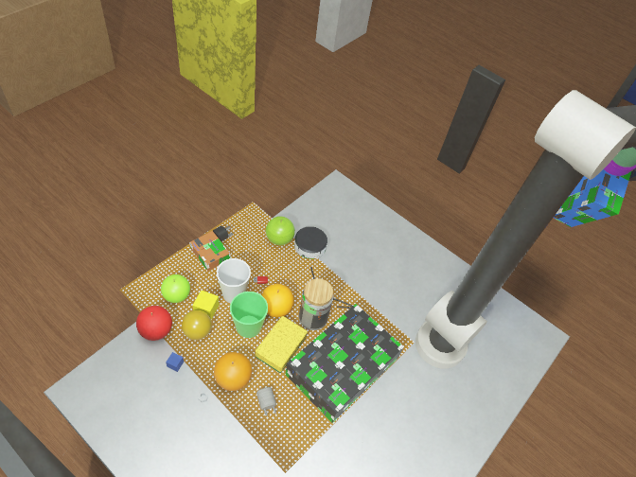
### In the actual world, the charger at (266, 399) is how far from the block at (174, 362)?
A: 45 cm B: 22 cm
B

### If I'm looking through this camera, how far away is the block at (174, 362)?
A: 118 cm B: 225 cm
A

### What distance is the spot at (417, 442) from the camera at?
A: 116 cm B: 180 cm
A

### How far away does the spot at (340, 354) sit from the point where this was shot?
A: 72 cm B: 119 cm C: 197 cm
B

### What is the true 3D distance from the cup at (248, 313) to the spot at (417, 442)?
A: 78 cm B: 47 cm
B

### Estimate the distance between the camera and the cup at (248, 313).
A: 12 cm B: 27 cm C: 59 cm D: 128 cm
D

### Ranking the charger at (266, 399) and the spot at (526, 191) by distance from the camera, which comes out farther?
A: the spot at (526, 191) B: the charger at (266, 399)
B

### What distance is there between the spot at (391, 468) and the spot at (526, 191)?
A: 62 cm B: 34 cm
A

